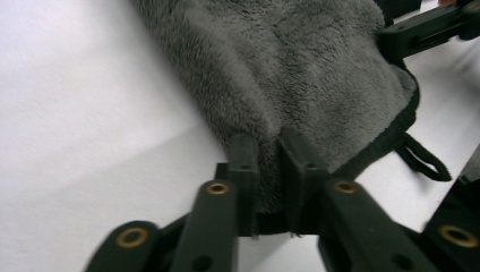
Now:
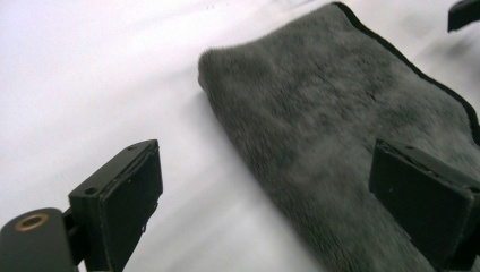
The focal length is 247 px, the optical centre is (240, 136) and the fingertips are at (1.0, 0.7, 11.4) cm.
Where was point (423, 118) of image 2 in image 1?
[340, 9]
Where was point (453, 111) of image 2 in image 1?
[371, 14]
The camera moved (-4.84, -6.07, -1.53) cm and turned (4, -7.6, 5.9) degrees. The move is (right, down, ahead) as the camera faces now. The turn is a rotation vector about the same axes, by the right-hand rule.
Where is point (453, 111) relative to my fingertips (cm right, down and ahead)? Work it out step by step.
Same point in image 1: (371, 14)
Lens distortion: small
Corrected for the turn = (371, 14) rotated by (-4, 7.6, -5.9) degrees = (397, 11)
Disparity in y = 11 − 111 = -100 px
Pixels from centre = 11 − 136 = -125 px
Depth = (focal length × move down − pixels from centre × move ahead) ÷ disparity = (247 × (-6.07) − (-125) × (-1.53)) ÷ (-100) = (-1499.29 − 191.25) ÷ (-100) = -1690.54 ÷ (-100) = 16.9 cm
Right of the camera ≈ 14.8 cm
Down from the camera ≈ -1.7 cm
From the fingertips = (right, down, depth) − fingertips = (14.8, -1.7, 16.9) − (1.0, 0.7, 11.4) = (13.8, -2.4, 5.5) cm
Between the fingers? no
